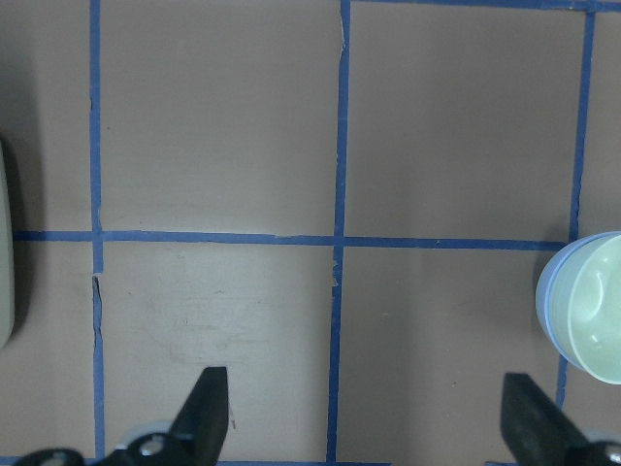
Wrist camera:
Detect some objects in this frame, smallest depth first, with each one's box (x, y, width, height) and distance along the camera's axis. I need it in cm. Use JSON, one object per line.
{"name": "white plastic object", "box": [0, 145, 15, 203], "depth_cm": 42.9}
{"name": "white plastic object", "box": [537, 232, 84, 152], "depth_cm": 44.8}

